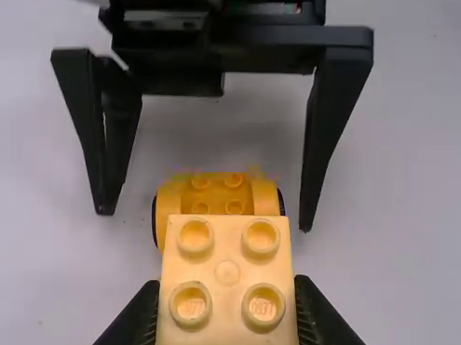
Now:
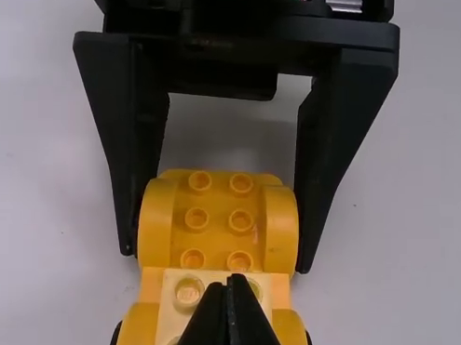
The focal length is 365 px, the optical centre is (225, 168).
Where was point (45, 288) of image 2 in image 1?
[66, 281]
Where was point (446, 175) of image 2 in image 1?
[388, 164]
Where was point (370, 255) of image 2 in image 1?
[323, 234]
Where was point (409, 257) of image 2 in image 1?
[355, 233]
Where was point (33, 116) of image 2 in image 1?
[47, 150]
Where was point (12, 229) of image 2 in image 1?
[38, 239]
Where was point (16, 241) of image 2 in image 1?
[41, 247]
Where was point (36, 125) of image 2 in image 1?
[51, 157]
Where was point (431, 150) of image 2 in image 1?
[376, 145]
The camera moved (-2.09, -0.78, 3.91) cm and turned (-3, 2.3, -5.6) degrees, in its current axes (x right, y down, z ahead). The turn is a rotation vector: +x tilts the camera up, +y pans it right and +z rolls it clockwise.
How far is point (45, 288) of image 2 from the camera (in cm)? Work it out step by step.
Match in image 1: (66, 281)
Lens distortion: small
Without the rotation = (66, 281) rotated by (3, -2.3, 5.6) degrees = (41, 246)
Disparity in y = 246 − 288 = -42 px
Pixels from centre = 246 − 168 = 78 px
Depth = (focal length × move down − pixels from centre × move ahead) ÷ disparity = (365 × (-0.78) − 78 × 3.91) ÷ (-42) = (-284.7 − 304.98) ÷ (-42) = -589.68 ÷ (-42) = 14.0 cm
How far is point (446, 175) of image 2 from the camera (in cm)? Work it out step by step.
Match in image 1: (388, 164)
Lens distortion: small
Without the rotation = (388, 164) rotated by (3, -2.3, 5.6) degrees = (371, 160)
Disparity in x = 371 − 446 = -75 px
Pixels from centre = 371 − 225 = 146 px
Depth = (focal length × move right − pixels from centre × move ahead) ÷ disparity = (365 × (-2.09) − 146 × 3.91) ÷ (-75) = (-762.85 − 570.86) ÷ (-75) = -1333.71 ÷ (-75) = 17.8 cm
